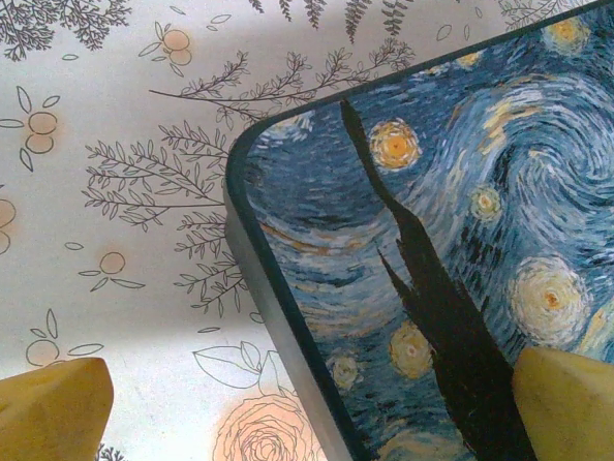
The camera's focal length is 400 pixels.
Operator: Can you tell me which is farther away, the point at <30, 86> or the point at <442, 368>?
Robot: The point at <30, 86>.
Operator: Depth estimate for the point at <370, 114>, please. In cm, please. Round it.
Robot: 10 cm.
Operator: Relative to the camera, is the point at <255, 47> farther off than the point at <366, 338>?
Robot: Yes.
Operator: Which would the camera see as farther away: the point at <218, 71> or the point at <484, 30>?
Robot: The point at <484, 30>.
